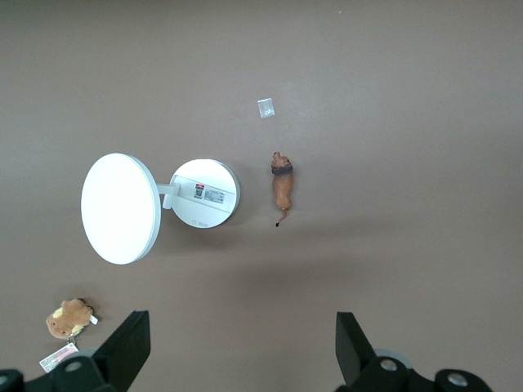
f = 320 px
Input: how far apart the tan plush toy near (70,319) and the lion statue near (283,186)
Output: 469 mm
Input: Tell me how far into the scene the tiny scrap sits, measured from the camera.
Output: 541 mm
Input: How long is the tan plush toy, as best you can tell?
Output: 82 mm
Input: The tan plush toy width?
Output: 58 mm
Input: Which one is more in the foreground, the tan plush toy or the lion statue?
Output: The lion statue
